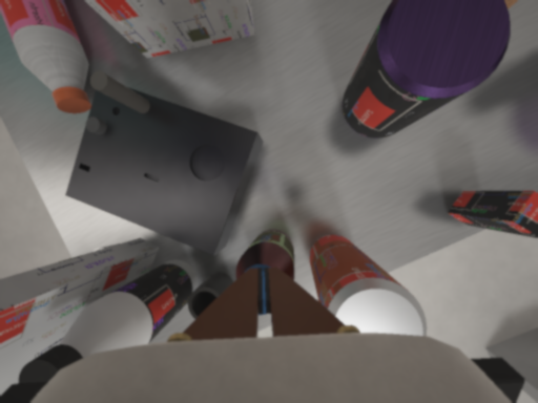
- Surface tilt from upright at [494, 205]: 0 deg
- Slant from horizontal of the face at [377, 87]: 90 deg
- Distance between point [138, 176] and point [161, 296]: 12 cm
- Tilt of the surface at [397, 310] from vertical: 90 deg
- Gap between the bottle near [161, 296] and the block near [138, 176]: 4 cm
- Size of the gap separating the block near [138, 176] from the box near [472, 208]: 21 cm
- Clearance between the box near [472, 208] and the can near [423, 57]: 9 cm
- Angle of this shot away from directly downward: 7 deg
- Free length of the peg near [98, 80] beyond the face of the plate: 5 cm
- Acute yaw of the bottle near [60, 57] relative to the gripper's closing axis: 69 deg
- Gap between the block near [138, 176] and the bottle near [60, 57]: 2 cm
